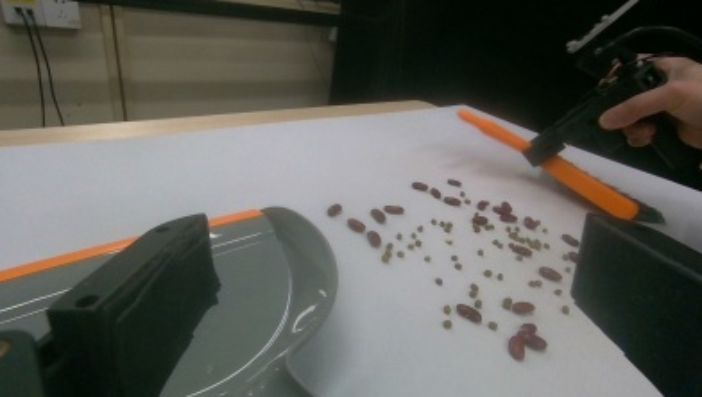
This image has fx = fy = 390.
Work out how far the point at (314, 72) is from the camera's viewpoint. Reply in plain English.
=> The photo places the point at (314, 72) at a depth of 180.8 cm.
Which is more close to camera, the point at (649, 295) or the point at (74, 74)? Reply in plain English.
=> The nearer to the camera, of the point at (649, 295) and the point at (74, 74), is the point at (649, 295).
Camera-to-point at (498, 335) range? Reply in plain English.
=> The point at (498, 335) is at a depth of 22.7 cm.
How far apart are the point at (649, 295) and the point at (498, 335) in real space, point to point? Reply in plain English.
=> The vector from the point at (649, 295) to the point at (498, 335) has a length of 17.1 cm.
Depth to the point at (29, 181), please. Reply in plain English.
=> The point at (29, 181) appears at a camera distance of 28.9 cm.
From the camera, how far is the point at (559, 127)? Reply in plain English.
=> The point at (559, 127) is at a depth of 40.1 cm.
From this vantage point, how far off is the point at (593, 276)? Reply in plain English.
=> From the viewpoint of this photo, the point at (593, 276) is 8.5 cm away.
